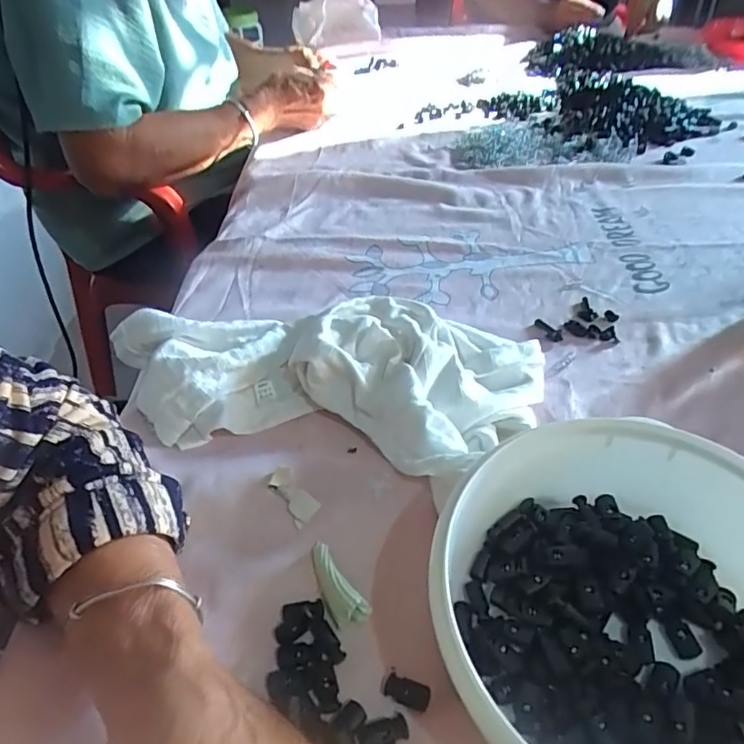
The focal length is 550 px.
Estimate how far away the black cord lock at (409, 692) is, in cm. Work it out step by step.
Endpoints: (383, 682), (429, 702)
Real size: about 2.3 cm
Size in the image = sqrt((429 - 383)^2 + (702 - 682)^2) = 50 px
Depth = focal length * real size / size in the image = 550 * 2.3 / 50 = 25.3 cm
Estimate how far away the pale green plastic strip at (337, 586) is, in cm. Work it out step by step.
Endpoints: (312, 547), (364, 619)
Real size: about 4.6 cm
Size in the image = sqrt((364 - 312)^2 + (619 - 547)^2) = 89 px
Depth = focal length * real size / size in the image = 550 * 4.6 / 89 = 28.4 cm
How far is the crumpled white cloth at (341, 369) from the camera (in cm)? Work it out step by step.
Endpoints: (117, 325), (536, 426)
Real size: about 30.4 cm
Size in the image = sqrt((536 - 117)^2 + (426 - 325)^2) = 431 px
Depth = focal length * real size / size in the image = 550 * 30.4 / 431 = 38.8 cm
